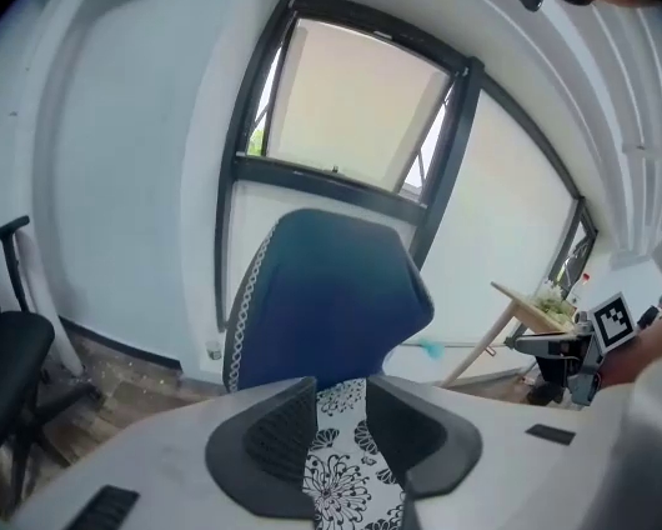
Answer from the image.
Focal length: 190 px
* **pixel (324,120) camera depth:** 32.9 inches.
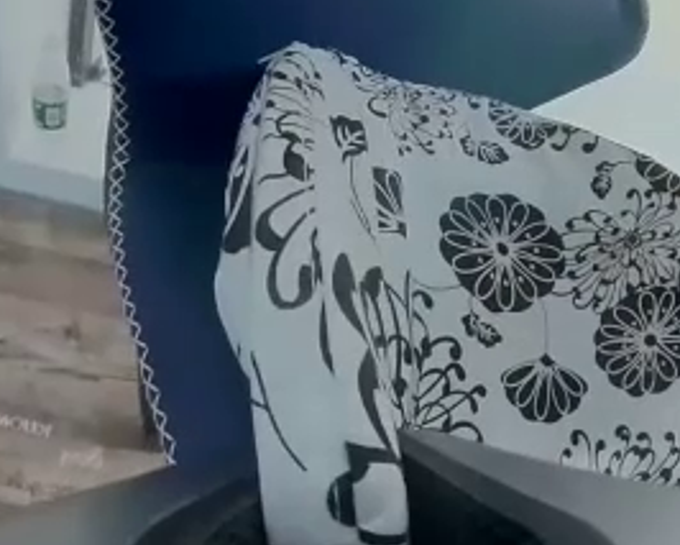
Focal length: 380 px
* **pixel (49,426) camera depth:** 17.2 inches.
